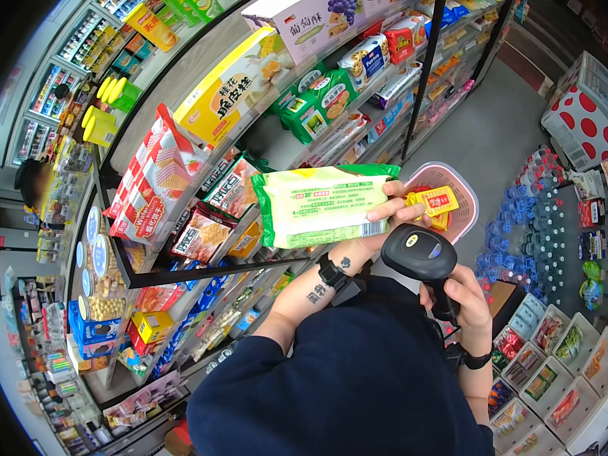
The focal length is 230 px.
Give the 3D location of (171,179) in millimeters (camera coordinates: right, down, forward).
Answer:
(-244, -90, 374)

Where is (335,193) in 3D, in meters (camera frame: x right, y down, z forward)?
(0.038, -0.043, 0.285)

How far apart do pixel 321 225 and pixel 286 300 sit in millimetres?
215

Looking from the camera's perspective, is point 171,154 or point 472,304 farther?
point 171,154

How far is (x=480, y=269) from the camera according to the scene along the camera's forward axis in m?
1.22

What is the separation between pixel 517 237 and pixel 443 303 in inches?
66.29

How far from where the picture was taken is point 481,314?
0.23m

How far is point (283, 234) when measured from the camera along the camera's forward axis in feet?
0.99

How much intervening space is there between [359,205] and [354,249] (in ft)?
0.41

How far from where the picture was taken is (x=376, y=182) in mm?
287

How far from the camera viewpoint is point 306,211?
0.950 ft

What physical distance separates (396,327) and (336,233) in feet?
0.59

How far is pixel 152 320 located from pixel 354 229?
67.0cm

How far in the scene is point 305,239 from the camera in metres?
0.30

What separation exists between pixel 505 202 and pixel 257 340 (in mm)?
1746

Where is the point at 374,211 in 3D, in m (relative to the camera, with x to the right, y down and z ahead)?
(0.090, -0.021, 0.292)

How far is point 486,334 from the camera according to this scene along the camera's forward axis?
10.05 inches

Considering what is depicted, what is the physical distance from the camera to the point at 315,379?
219 mm

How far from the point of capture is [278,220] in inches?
11.81

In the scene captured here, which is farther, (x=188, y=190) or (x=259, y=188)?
(x=188, y=190)
